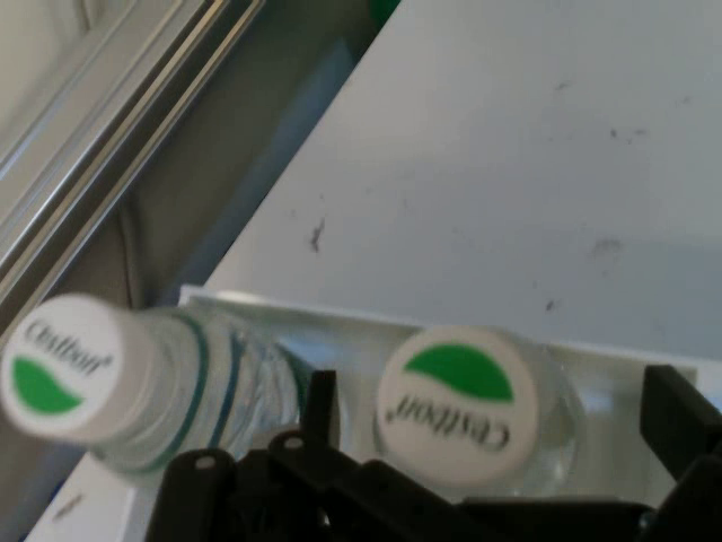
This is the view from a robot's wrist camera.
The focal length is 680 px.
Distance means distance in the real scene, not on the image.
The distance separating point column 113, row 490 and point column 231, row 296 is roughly 11.3 centimetres.
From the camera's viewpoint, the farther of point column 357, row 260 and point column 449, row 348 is point column 357, row 260.
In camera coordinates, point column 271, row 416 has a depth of 21.1 centimetres.
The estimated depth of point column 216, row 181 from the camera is 68.4 centimetres.
